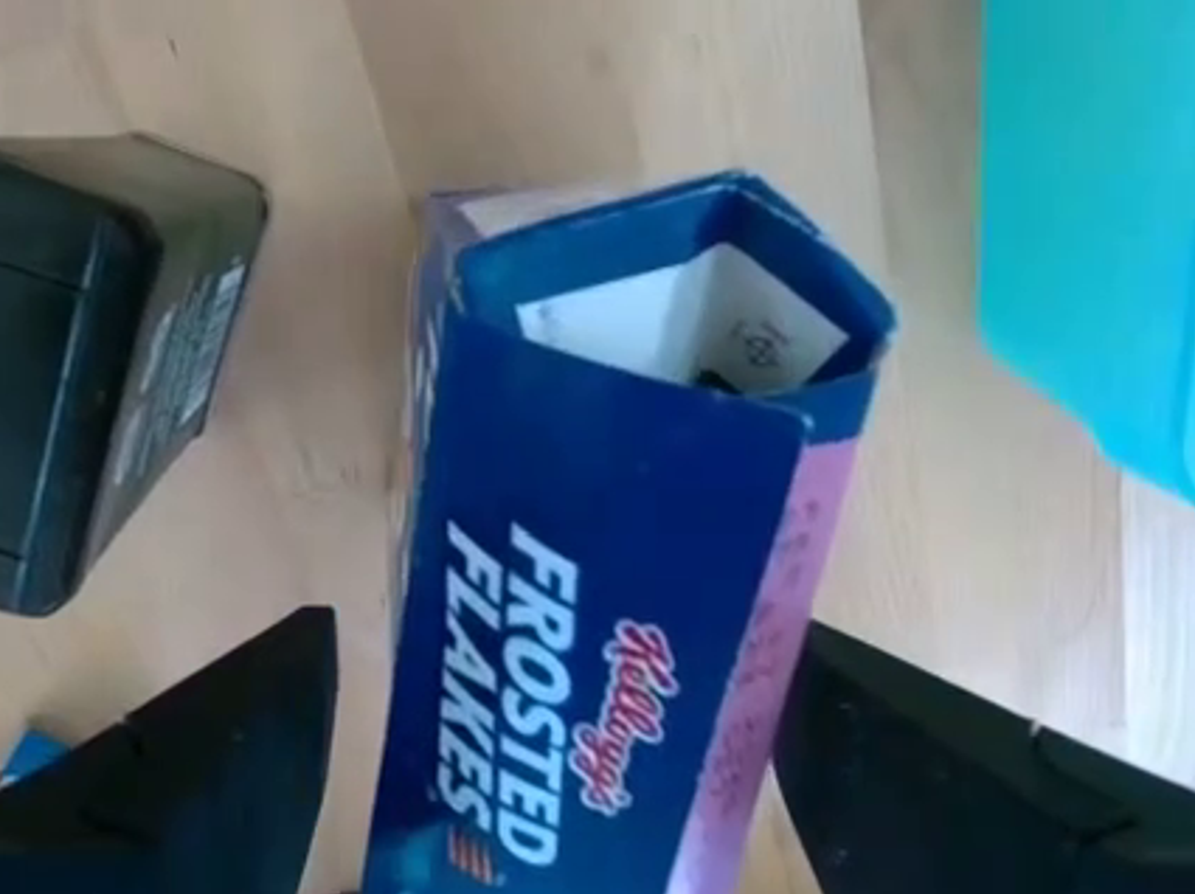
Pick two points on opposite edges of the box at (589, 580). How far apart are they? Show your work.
Actual span ≈ 3.4 cm
Edge pixels: (394, 563), (812, 600)
Apparent span = sqrt((812 - 394)^2 + (600 - 563)^2) = 420 px
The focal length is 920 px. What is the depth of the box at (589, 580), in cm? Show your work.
Distance from the camera = focal length * actual span / apparent span = 920 * 3.4 / 420 = 7.4 cm
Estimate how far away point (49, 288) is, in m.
0.106
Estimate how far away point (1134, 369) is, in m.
0.143
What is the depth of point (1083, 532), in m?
0.217
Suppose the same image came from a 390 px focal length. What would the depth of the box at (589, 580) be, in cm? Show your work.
Distance from the camera = focal length * actual span / apparent span = 390 * 3.4 / 420 = 3.2 cm
